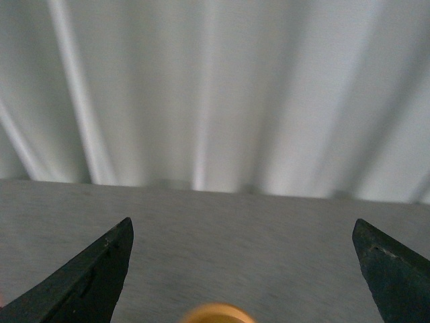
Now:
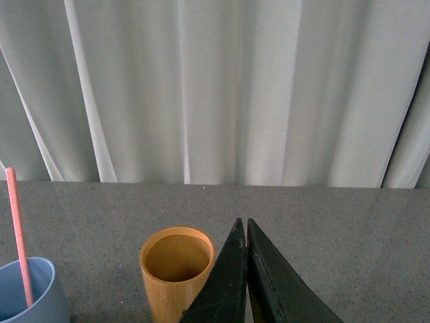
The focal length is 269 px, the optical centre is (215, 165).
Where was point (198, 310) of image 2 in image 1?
on the gripper
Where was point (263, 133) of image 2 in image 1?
[296, 141]
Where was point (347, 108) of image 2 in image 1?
[403, 118]
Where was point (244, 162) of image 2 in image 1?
[266, 169]
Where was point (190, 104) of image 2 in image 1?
[212, 105]
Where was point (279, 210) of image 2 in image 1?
[307, 233]
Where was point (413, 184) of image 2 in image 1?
out of view
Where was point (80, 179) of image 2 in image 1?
[69, 179]
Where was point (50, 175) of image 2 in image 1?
[31, 174]
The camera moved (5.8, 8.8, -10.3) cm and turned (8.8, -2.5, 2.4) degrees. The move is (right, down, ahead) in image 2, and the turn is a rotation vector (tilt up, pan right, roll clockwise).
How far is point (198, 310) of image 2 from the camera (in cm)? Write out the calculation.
Same point in image 1: it moves with the camera, so can't triangulate
Depth ≈ 6.0 cm
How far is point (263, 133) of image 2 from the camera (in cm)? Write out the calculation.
Same point in image 1: (296, 141)
Lens distortion: small
With the camera's turn undone = (296, 141) rotated by (-8.8, 2.5, -2.4) degrees = (309, 179)
Shift in x = 309 − 263 = 46 px
Pixels from centre = 309 − 215 = 94 px
Depth = (focal length × move right − pixels from centre × move ahead) ÷ shift = (269 × 5.8 − 94 × (-10.3)) ÷ 46 = (1560.2 − (-968.2)) ÷ 46 = 2528.4 ÷ 46 = 55.0 cm
